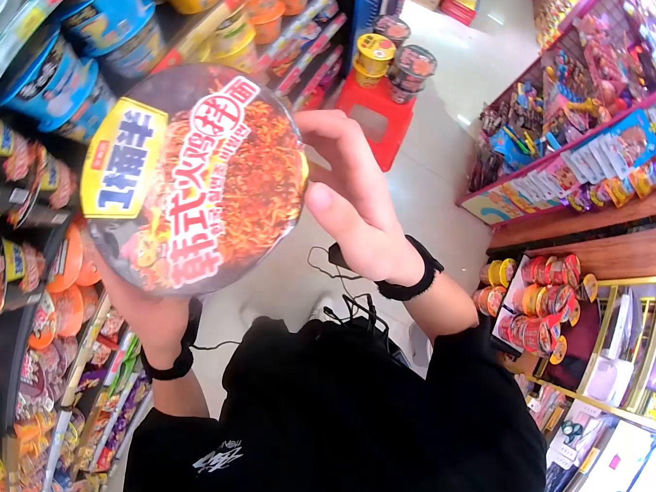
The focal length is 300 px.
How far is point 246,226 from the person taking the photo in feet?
0.52

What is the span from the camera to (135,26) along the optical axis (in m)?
0.27

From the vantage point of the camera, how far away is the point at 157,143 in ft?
0.49

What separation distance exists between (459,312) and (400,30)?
3.281 feet

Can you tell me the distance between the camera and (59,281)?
1.240ft

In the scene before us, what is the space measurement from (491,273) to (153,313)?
1.50 metres

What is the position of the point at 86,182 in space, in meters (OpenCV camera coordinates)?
(-0.157, -0.043, 0.144)

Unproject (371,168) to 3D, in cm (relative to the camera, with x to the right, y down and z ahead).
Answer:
(2.8, -4.8, 17.9)

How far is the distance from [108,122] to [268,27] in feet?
2.44

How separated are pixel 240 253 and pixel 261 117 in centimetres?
7.9

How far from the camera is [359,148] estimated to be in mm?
175

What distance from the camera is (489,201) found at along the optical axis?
1.26 meters

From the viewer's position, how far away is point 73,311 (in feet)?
1.51

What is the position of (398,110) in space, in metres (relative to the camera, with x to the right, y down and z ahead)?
(0.308, -0.554, 1.115)

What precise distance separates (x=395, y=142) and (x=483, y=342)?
126.6cm

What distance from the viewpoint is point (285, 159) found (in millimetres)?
158

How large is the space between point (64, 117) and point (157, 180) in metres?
0.30

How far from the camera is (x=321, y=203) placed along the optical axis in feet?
0.51
